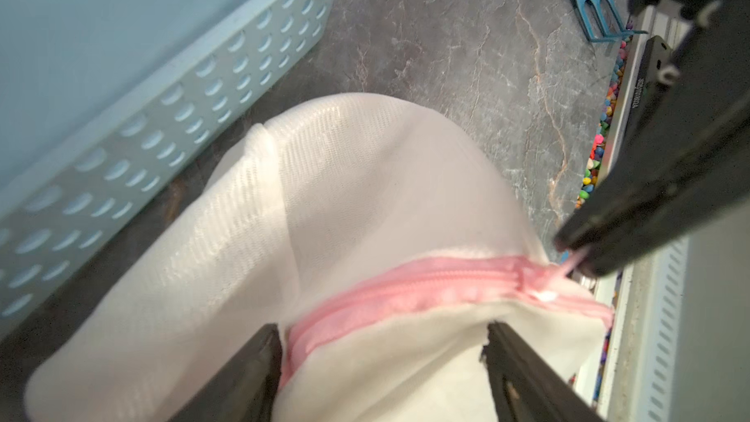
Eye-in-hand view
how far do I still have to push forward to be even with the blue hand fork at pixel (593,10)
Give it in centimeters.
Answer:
30.2 centimeters
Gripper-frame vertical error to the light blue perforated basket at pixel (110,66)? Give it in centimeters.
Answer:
up 7.2 centimeters
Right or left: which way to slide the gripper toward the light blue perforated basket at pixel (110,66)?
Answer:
left
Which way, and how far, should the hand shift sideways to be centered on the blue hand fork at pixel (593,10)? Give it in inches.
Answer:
right 9.6 inches
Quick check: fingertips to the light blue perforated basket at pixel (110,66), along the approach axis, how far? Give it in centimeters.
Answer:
9.8 centimeters
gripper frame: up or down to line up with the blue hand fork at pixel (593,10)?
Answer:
up
